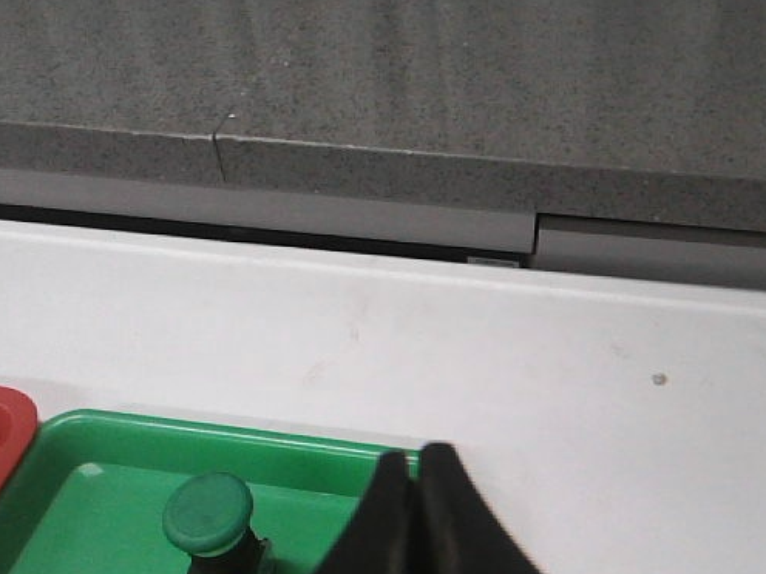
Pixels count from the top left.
1. is the small green mushroom-cap push button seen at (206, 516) narrow enough for a gripper opening of 8 cm?
Yes
2. Determine whether the small green mushroom-cap push button must move left or right to become horizontally centred in the image.
Right
